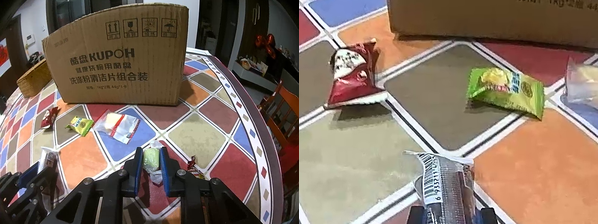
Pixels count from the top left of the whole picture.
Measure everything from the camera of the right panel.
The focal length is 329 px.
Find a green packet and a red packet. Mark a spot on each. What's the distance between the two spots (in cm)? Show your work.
Green packet: at (504, 92), depth ≈ 17.1 cm
Red packet: at (353, 81), depth ≈ 16.8 cm
Gap across the image ≈ 8.1 cm
Depth gap = 17.1 - 16.8 = 0.3 cm
Straight-line distance = √(gap across the image² + depth gap²) = √(8.1² + 0.3²) = 8.1 cm
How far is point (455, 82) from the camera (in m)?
0.19
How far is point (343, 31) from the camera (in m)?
0.23
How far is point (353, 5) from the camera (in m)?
0.26
